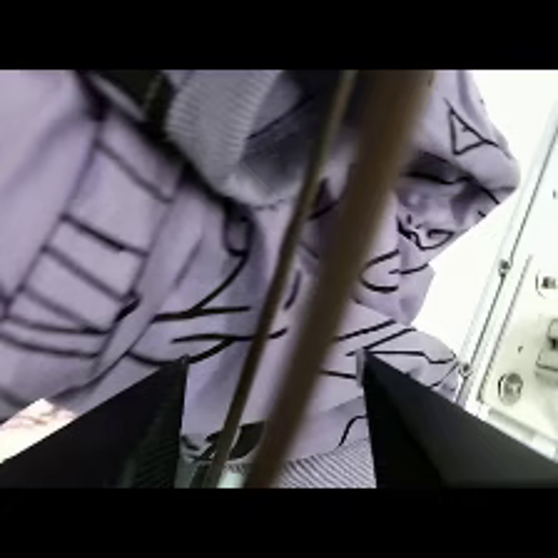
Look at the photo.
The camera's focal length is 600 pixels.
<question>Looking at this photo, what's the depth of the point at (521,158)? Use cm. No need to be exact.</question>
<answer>36 cm or so.</answer>
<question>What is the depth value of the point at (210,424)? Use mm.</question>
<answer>Roughly 178 mm.</answer>
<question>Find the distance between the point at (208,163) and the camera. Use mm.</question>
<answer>About 147 mm.</answer>
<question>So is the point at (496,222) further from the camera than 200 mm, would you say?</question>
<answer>yes</answer>
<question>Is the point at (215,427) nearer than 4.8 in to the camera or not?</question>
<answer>no</answer>
